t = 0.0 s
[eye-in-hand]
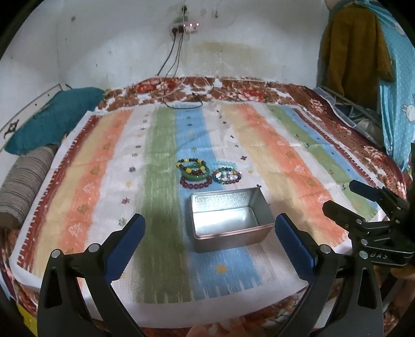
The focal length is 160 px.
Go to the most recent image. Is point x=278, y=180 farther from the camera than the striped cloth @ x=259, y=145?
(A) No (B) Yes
A
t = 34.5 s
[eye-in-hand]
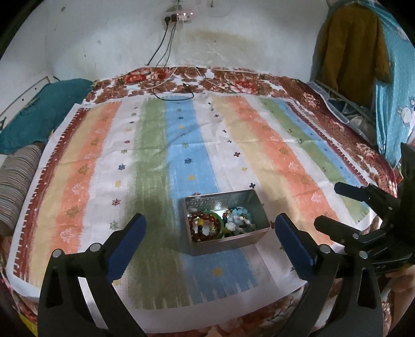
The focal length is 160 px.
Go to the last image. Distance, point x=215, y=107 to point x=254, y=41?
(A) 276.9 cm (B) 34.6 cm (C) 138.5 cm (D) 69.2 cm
D
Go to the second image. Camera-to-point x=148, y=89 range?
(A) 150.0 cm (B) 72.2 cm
B
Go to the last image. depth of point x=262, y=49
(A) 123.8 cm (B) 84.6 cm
B
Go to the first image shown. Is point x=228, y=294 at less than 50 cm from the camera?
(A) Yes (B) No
A
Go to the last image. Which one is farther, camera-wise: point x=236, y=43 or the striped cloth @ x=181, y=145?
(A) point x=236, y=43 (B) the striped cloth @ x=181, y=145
A
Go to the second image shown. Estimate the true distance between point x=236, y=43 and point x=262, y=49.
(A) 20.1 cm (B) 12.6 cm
A
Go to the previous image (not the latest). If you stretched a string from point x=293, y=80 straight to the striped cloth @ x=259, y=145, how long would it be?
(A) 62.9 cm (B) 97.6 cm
B
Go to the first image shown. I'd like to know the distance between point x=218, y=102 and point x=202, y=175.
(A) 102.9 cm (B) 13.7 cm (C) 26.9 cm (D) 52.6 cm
D
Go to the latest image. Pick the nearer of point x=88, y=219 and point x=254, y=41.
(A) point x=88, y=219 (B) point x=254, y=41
A
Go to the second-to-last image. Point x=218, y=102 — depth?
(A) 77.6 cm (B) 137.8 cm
A
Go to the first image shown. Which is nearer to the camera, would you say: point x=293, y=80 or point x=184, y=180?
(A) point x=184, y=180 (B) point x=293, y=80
A
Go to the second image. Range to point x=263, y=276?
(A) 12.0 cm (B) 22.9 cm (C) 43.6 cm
B
